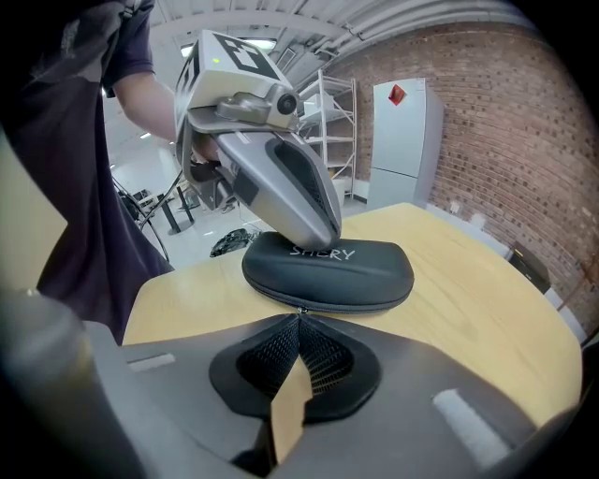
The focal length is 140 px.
how far away is the spot at 255,265 from the camera in this shot
(Unit: metres) Answer: Around 0.114 m
How much distance separates the camera from the white cabinet at 403,131, in metres? Answer: Around 0.811 m
In the actual world, the spot at 371,131 is how far from the white cabinet at 403,131, in metres? Answer: Around 1.053 m
Seen from the camera, which is farther off, the spot at 343,128 or the spot at 371,131? Answer: The spot at 343,128
